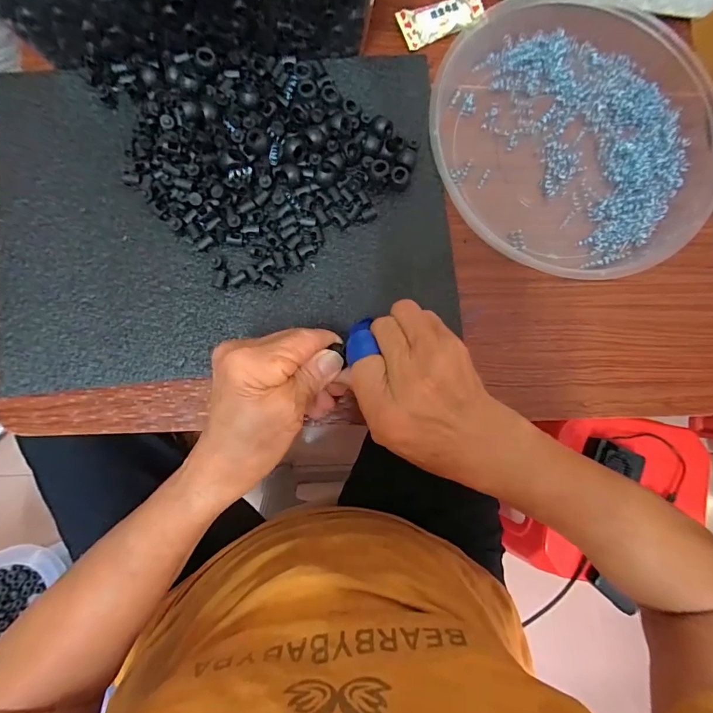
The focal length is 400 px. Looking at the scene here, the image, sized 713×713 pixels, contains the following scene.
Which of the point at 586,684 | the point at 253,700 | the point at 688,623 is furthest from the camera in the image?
the point at 586,684

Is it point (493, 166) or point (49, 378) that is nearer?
point (49, 378)

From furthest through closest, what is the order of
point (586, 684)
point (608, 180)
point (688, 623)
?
1. point (586, 684)
2. point (608, 180)
3. point (688, 623)

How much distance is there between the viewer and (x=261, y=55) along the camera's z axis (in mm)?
319

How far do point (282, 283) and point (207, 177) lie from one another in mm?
93

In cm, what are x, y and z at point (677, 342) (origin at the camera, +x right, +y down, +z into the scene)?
(26.9, -1.2, 32.3)

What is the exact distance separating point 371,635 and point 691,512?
0.57 metres

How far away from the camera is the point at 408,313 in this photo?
238 millimetres

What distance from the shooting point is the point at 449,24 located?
334mm

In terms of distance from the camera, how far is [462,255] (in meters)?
0.32

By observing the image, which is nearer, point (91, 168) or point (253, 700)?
point (253, 700)

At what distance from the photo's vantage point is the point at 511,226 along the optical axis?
1.065 ft

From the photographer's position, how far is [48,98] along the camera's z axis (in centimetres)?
31.3

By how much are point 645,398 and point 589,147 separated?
0.22 meters

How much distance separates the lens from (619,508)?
0.801ft

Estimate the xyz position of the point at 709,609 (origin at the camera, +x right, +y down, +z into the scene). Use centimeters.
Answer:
(21.1, 15.1, 23.0)

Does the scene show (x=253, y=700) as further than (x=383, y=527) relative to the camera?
No

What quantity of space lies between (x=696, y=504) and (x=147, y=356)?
73.5 cm

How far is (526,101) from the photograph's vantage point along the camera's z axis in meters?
0.34

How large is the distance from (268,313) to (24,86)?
0.26 metres

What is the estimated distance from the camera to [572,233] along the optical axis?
32.6 cm

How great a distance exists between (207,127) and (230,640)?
1.151 ft

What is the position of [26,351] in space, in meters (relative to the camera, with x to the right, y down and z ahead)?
(-0.233, -0.004, 0.293)
